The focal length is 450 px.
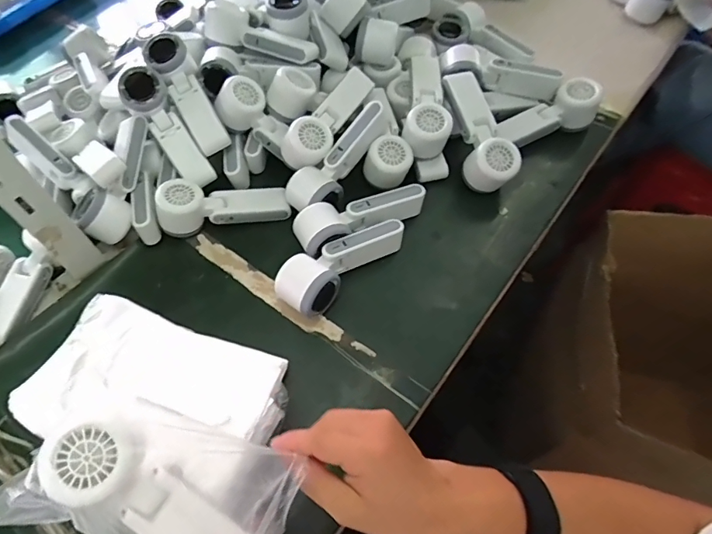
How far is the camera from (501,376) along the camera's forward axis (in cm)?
107.3

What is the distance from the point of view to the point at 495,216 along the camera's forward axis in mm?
618

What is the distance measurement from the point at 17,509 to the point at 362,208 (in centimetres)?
42.5

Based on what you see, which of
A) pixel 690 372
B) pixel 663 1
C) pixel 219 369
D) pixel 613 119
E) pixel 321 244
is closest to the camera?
pixel 219 369

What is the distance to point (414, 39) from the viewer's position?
71.8 cm

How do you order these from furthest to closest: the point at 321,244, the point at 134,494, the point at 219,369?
the point at 321,244, the point at 219,369, the point at 134,494

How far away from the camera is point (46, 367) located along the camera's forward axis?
1.375 feet

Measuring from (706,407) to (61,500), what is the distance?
1.477 metres

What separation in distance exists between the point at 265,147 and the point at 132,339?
1.011ft

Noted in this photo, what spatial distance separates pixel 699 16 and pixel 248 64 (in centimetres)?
72.0

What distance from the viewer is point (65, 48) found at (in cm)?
64.9

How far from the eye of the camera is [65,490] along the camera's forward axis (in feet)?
0.872

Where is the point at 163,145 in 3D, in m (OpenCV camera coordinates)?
(-0.252, -0.158, 0.572)

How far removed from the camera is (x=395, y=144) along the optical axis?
599mm

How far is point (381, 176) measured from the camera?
596 mm

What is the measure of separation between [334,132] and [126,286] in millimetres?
326

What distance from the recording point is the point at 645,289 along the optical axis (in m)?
1.050

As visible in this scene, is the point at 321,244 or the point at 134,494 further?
the point at 321,244

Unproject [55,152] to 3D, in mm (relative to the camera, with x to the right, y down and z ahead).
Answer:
(-389, -148, 556)

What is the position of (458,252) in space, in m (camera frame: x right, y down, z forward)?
(0.125, -0.018, 0.578)

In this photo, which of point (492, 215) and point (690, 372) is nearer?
point (492, 215)

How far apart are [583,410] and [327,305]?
468 mm
